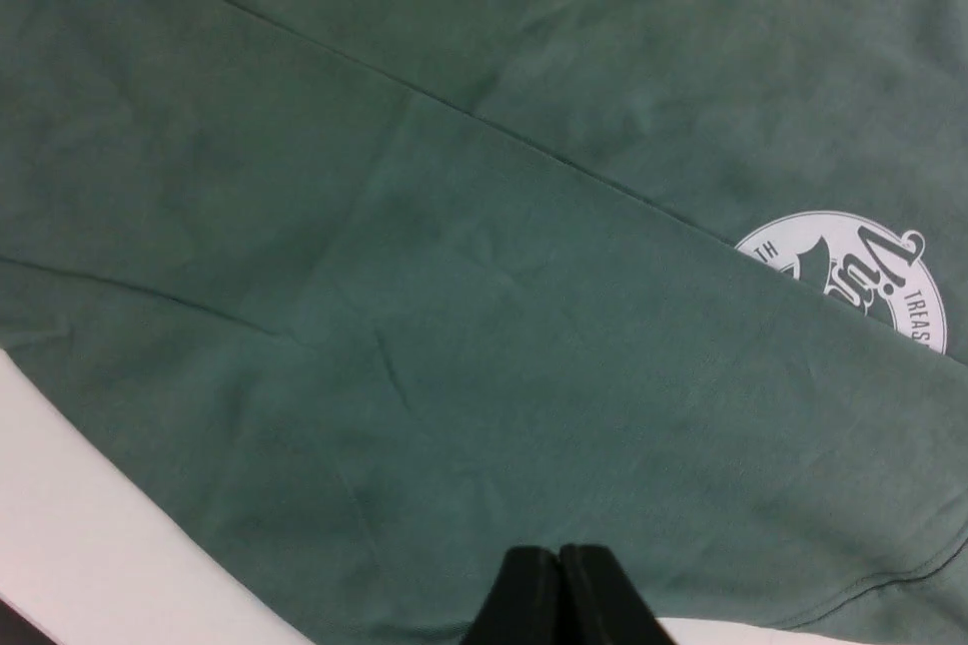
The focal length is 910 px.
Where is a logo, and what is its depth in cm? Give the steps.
Position in the image: (832, 248)
Endpoints: (840, 300), (878, 224)
Size in pixels = √((878 − 840)² + (300 − 224)²) = 85 px
Physical size ≈ 3.1 cm
Distance = focal length × physical size / size in pixels = 910 × 3.1 / 85 = 33.2 cm
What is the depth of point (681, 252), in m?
0.324
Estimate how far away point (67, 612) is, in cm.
32.7
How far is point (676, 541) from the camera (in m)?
0.314
